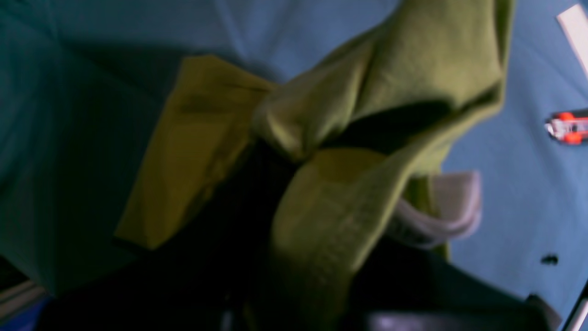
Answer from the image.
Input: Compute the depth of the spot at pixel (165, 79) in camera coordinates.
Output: Roughly 20.4 cm from the viewpoint.
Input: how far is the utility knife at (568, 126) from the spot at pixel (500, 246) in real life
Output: I'd say 14.1 cm.
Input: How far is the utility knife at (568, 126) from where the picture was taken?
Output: 24.8 cm or so.
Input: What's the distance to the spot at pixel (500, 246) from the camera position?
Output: It's 23.7 cm away.
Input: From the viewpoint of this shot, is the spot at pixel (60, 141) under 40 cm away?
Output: yes
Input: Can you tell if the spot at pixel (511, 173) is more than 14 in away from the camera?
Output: no
